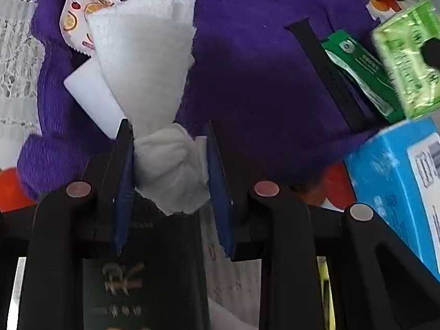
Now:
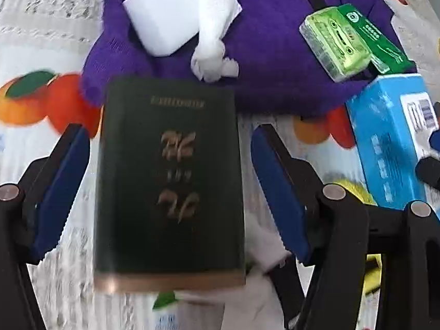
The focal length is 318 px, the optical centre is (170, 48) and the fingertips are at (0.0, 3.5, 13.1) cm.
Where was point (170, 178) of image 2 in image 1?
[116, 314]
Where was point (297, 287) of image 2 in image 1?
out of view
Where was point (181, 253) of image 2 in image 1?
out of view
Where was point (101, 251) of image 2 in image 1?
out of view
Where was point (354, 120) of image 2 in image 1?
[353, 177]
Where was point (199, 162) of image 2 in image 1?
[149, 294]
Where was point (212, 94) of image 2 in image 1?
[160, 218]
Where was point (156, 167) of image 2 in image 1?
[99, 302]
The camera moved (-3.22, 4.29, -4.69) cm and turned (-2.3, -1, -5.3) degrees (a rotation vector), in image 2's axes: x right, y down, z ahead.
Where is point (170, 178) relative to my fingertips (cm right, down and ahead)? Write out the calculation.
In image 1: (116, 314)
Lens distortion: too large to triangulate
Estimated depth ≈ 15.3 cm
Right of the camera ≈ 0.0 cm
Down from the camera ≈ 6.6 cm
Offset = (right, down, depth) − fingertips = (0.0, 6.6, 15.3) − (0.0, 3.5, 13.1) = (0.0, 3.1, 2.2) cm
If I closed now, would that point be between the fingertips? no
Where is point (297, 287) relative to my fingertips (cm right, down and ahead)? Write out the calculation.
In image 1: out of view, so can't triangulate
Estimated depth ≈ 16.4 cm
Right of the camera ≈ 8.9 cm
Down from the camera ≈ 16.8 cm
Offset = (right, down, depth) − fingertips = (8.9, 16.8, 16.4) − (0.0, 3.5, 13.1) = (8.9, 13.3, 3.3) cm
If I closed now, would that point be between the fingertips? no
